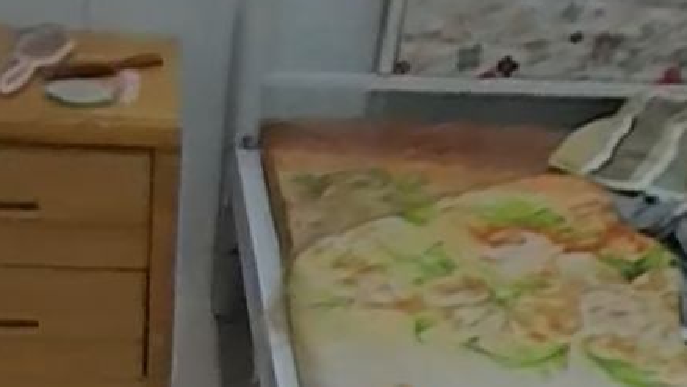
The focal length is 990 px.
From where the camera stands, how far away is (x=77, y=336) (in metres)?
1.387

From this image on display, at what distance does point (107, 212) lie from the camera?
1.290 meters

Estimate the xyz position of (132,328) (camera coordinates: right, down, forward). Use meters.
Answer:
(-0.303, 0.193, 1.401)

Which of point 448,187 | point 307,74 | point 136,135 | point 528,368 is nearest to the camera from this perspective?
point 528,368

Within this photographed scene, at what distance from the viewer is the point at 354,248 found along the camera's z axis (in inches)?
47.83

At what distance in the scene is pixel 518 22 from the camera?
5.063 feet

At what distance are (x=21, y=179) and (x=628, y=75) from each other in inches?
38.46

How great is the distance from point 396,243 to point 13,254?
51.7 centimetres

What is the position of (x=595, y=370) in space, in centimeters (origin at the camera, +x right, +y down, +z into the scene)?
(26.4, 18.5, 105.1)

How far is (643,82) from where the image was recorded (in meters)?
1.656

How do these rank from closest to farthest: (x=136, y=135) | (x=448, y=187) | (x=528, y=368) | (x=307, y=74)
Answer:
(x=528, y=368) → (x=136, y=135) → (x=448, y=187) → (x=307, y=74)

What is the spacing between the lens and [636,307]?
3.829ft

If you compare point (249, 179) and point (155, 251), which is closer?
point (155, 251)

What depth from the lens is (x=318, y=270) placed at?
115.2 centimetres

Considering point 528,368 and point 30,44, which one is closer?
point 528,368

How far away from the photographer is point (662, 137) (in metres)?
1.528

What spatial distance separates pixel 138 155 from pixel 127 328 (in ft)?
0.934

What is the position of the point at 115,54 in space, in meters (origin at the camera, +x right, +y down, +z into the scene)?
(-0.308, -0.188, 1.319)

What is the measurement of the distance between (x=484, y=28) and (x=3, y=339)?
0.845 metres

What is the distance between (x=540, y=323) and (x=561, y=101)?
589 mm

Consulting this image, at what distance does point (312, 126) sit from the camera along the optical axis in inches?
59.41

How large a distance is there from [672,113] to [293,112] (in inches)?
22.99
